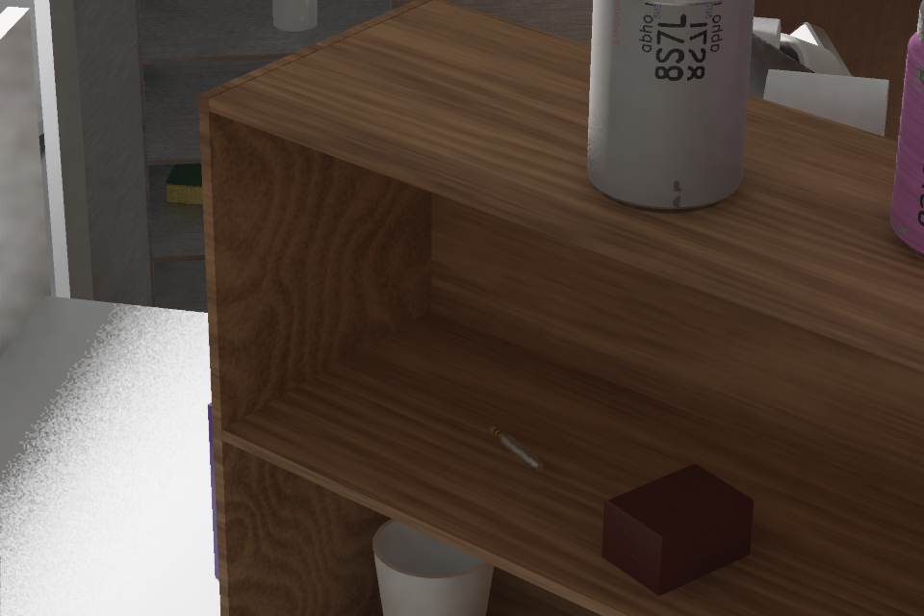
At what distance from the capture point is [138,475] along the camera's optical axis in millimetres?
2098

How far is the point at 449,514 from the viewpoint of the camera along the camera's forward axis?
4.325ft

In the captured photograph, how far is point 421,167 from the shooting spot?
1.227m

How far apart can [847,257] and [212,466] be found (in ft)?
2.824

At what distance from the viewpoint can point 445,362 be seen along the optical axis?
4.785 feet

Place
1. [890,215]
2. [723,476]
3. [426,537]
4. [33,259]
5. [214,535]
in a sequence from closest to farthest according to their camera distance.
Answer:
[890,215] → [723,476] → [426,537] → [214,535] → [33,259]

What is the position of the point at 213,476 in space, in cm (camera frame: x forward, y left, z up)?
(192.0, 18.8, -12.8)

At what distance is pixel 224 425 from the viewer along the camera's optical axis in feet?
4.564

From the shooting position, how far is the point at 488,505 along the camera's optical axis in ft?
4.350

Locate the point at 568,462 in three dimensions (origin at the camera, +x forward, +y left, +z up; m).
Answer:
(1.364, -0.057, -0.083)

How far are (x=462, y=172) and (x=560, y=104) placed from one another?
0.316 ft

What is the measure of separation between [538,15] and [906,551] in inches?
95.94

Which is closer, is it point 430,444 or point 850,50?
point 430,444

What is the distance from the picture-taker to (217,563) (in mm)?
1957

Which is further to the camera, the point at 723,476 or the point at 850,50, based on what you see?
the point at 850,50

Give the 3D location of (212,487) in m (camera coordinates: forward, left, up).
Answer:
(1.925, 0.189, -0.136)

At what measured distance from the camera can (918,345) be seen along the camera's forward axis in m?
1.077

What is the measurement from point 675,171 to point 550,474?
0.243 metres

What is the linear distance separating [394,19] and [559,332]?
204mm

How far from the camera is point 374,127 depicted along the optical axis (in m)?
1.268

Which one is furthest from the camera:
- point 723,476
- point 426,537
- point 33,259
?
point 33,259

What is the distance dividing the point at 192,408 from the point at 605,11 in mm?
1105

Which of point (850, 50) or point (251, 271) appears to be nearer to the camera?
point (251, 271)
